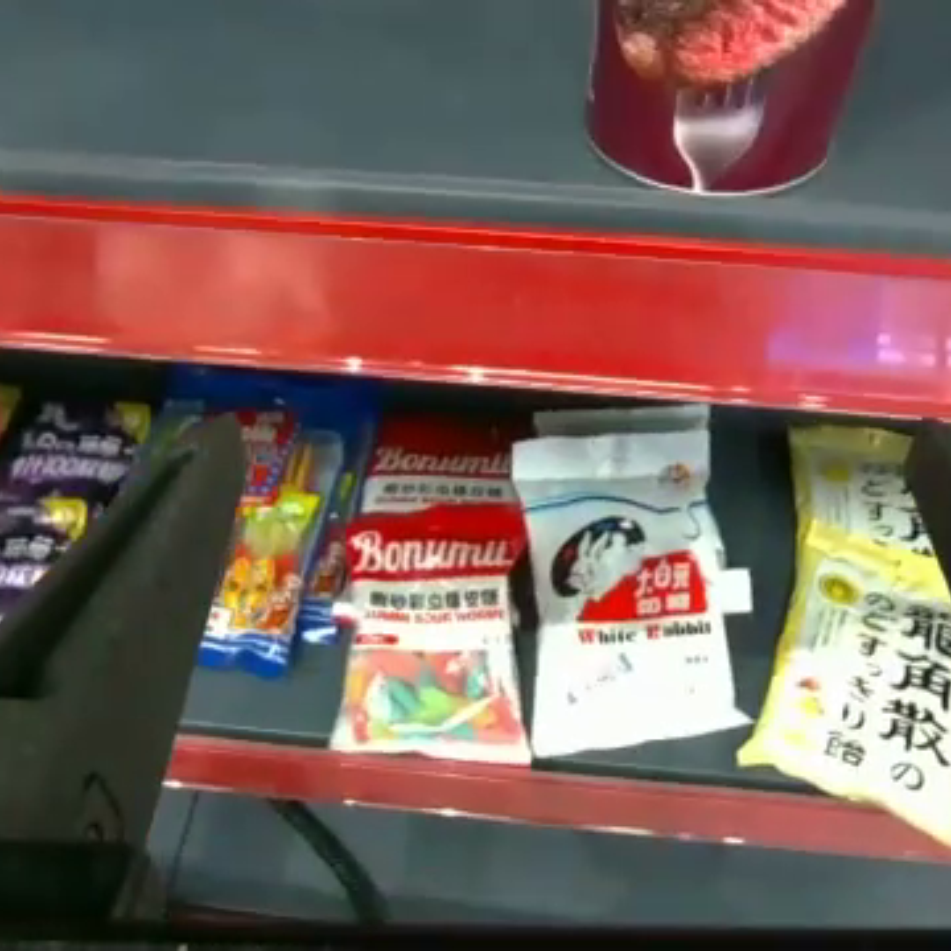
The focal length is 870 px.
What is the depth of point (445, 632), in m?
0.576
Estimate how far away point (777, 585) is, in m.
0.626
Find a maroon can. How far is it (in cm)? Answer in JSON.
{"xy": [717, 70], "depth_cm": 18.0}
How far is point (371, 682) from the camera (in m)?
0.572
